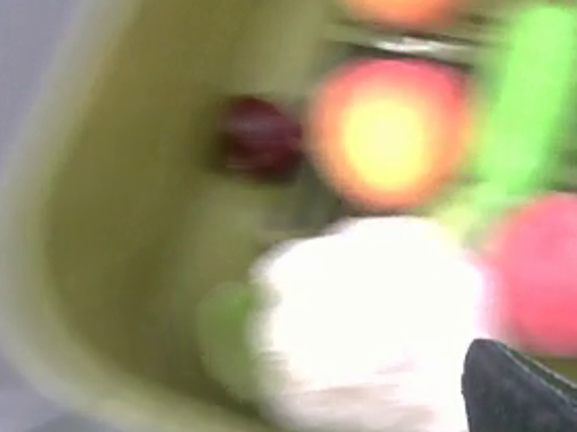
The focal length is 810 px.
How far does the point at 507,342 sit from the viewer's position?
0.367m

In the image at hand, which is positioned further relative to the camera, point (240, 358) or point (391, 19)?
point (391, 19)

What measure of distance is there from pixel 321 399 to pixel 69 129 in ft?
0.517

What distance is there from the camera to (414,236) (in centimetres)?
38.5

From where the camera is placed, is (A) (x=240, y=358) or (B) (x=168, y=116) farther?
(B) (x=168, y=116)

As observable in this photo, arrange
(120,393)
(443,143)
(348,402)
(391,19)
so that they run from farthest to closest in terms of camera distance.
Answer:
(391,19) → (443,143) → (348,402) → (120,393)

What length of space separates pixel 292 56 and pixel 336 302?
0.195 meters

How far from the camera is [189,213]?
0.455 metres

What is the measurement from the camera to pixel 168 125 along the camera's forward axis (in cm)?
42.4

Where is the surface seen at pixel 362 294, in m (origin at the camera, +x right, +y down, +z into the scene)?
(0.032, 0.035, 0.358)

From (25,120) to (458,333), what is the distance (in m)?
0.323

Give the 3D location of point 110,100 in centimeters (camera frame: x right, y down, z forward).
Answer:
(-8.1, -5.2, 36.5)

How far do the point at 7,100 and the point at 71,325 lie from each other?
0.268m

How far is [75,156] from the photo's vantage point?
34.6 centimetres

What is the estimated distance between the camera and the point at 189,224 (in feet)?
1.490

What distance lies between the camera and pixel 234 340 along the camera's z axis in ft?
1.215

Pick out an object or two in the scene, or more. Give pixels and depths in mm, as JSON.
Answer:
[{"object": "white cauliflower", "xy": [369, 331], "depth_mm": 351}, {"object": "basket", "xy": [44, 302], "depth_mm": 309}]

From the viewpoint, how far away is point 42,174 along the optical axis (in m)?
0.327
